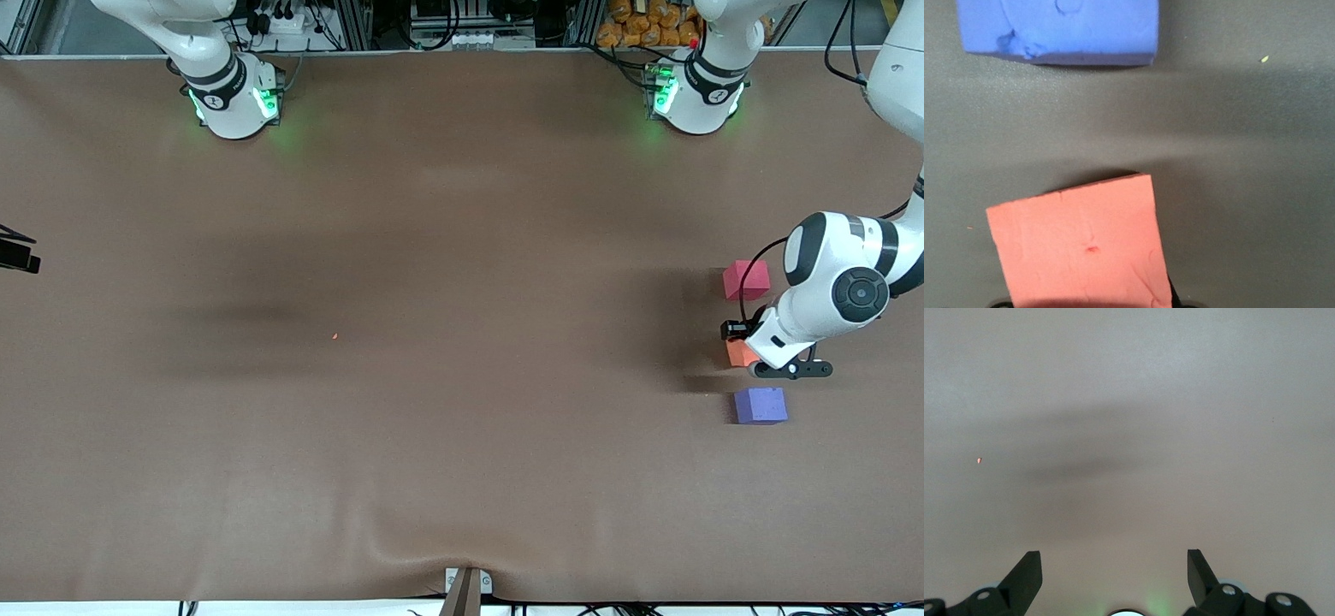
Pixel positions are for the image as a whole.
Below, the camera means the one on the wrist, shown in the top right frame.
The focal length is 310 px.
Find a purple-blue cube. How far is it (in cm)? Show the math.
Position in the image: (1056, 21)
Endpoints: (958, 24), (1158, 24)
Apparent size = 1158 - 958 = 200 px
Actual size: about 6.1 cm
Depth = focal length * actual size / apparent size = 310 * 6.1 / 200 = 9.5 cm
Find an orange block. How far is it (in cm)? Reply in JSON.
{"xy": [1080, 246], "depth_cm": 11.1}
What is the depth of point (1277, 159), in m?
0.160
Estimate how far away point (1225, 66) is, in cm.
14.9
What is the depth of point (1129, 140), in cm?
16.2
